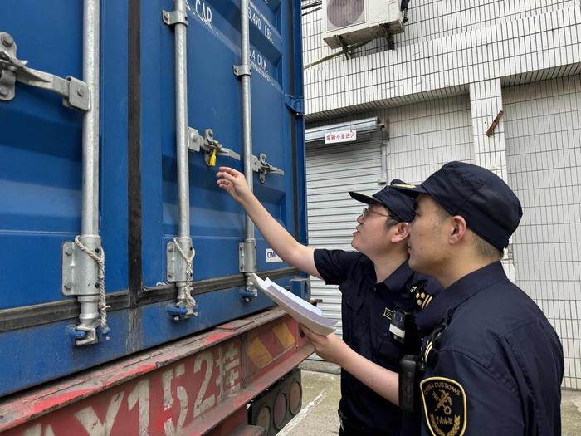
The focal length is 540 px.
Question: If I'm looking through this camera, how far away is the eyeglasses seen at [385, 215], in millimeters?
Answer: Approximately 1644 mm.

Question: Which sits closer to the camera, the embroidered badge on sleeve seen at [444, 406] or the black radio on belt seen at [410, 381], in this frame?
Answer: The embroidered badge on sleeve.

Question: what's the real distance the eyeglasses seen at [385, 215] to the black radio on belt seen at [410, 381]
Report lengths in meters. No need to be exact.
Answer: Approximately 0.62 m.

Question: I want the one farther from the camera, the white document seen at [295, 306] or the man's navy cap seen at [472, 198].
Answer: The white document.

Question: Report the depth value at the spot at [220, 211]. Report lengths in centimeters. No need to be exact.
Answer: Approximately 162 cm.

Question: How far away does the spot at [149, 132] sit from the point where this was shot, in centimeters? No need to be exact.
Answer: Approximately 130 cm.

